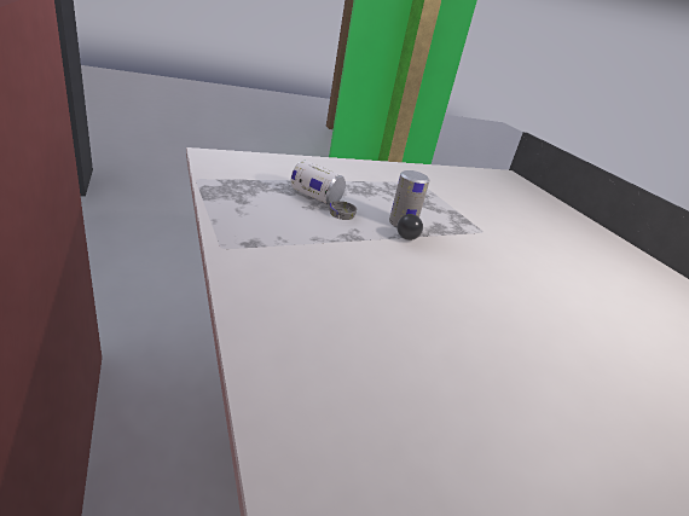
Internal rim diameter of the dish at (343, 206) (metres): 0.057 m
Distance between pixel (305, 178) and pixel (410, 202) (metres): 0.247 m
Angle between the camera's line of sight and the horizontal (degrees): 31 degrees
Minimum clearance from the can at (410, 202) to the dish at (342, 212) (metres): 0.077 m
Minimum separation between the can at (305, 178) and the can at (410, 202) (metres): 0.123 m
